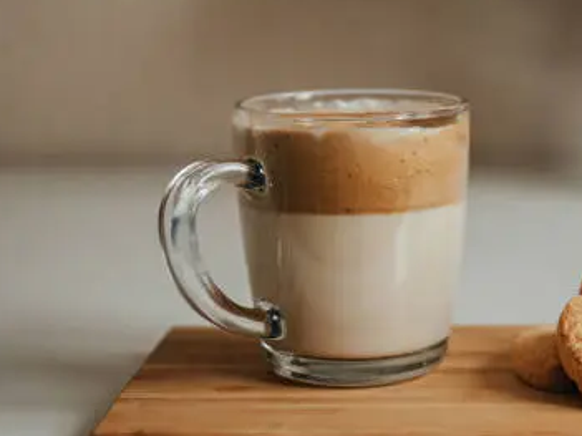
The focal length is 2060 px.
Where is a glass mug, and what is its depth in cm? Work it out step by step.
Location: (335, 229)
Endpoints: (289, 378), (382, 90)
Span in the image = √((382 - 289)² + (378 - 90)²) = 303 px
True span ≈ 10.9 cm
Distance from the camera = focal length × true span / span in the image = 2060 × 10.9 / 303 = 74.1 cm
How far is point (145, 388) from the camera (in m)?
0.731
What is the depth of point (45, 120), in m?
1.268
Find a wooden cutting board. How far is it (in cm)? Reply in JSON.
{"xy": [441, 415], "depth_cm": 70.1}
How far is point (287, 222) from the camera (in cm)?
74.2
